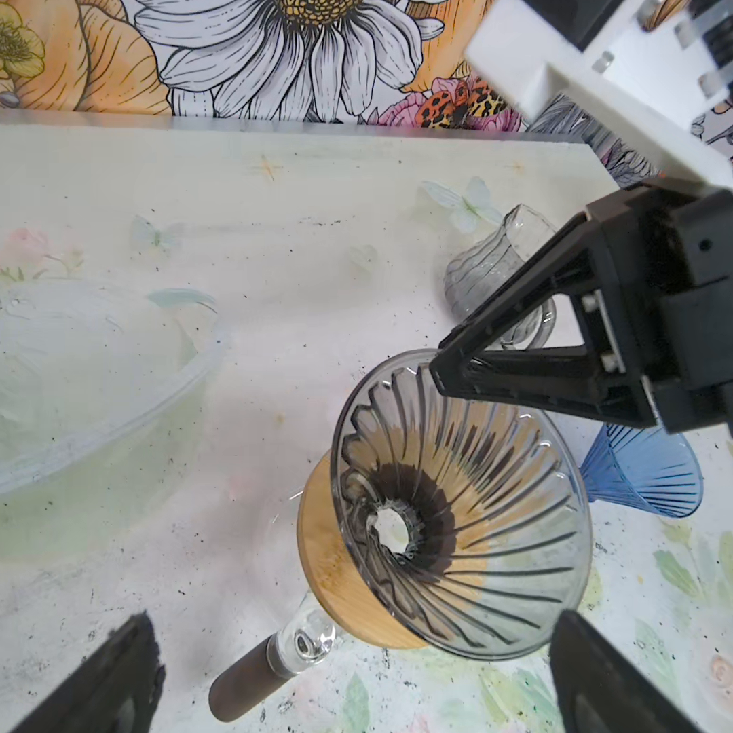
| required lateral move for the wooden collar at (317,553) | left |
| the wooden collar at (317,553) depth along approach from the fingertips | 0.091 meters |
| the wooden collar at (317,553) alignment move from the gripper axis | 0.016 meters to the left, then 0.070 meters down |
